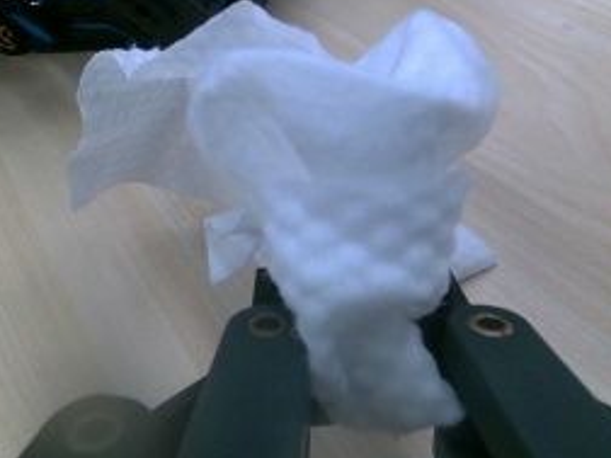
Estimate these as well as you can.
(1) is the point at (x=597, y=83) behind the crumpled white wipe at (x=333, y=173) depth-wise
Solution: Yep.
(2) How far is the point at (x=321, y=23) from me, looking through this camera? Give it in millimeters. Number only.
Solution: 192
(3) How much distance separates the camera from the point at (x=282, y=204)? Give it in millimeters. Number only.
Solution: 77
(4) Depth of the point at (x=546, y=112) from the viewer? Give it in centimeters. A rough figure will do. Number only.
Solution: 15
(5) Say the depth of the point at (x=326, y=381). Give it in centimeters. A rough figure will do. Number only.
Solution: 7
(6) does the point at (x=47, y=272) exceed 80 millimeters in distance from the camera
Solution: Yep.
